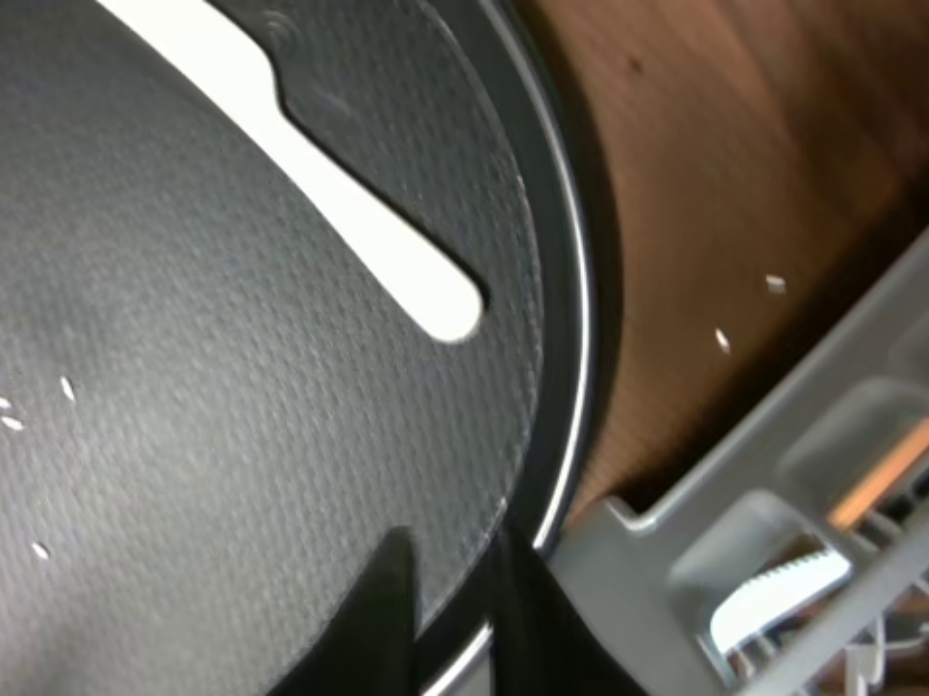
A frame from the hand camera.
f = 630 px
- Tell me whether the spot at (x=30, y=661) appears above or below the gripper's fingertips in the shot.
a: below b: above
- a
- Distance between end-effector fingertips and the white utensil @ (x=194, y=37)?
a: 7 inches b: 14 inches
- a
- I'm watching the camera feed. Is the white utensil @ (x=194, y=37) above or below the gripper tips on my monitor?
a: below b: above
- b
